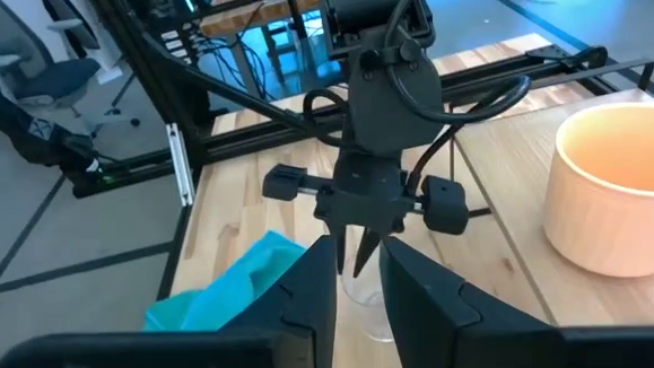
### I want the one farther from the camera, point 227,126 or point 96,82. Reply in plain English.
Point 96,82 is the more distant one.

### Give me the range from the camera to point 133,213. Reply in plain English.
It's roughly 7.0 feet from the lens.

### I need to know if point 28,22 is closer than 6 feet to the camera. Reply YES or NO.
NO

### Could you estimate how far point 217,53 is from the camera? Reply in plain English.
Approximately 5.6 feet.

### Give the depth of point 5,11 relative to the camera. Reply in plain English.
Close to 8.4 feet.

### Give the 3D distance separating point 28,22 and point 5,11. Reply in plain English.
Straight line: 1.1 feet.

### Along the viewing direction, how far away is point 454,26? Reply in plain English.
Depth: 9.6 feet.

